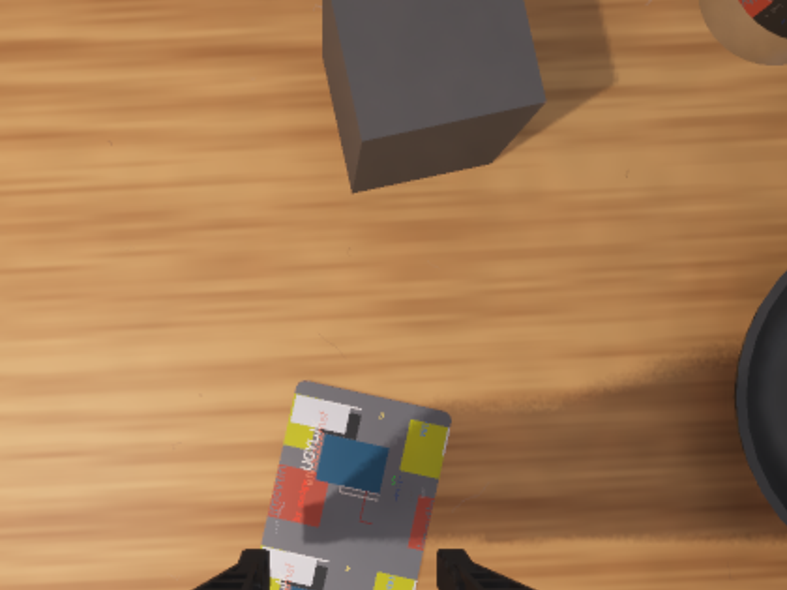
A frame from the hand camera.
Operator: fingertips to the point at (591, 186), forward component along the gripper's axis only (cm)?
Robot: 3.1 cm
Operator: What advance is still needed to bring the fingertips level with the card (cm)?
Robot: 2.8 cm
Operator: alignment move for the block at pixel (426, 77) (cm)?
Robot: right: 1.8 cm, then up: 13.5 cm
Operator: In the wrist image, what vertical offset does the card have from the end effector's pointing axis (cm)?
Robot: up: 0.6 cm
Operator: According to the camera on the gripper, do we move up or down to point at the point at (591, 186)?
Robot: up
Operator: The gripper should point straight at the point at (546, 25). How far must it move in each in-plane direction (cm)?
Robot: right: 6.8 cm, then up: 17.5 cm
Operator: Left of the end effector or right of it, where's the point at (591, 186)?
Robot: right
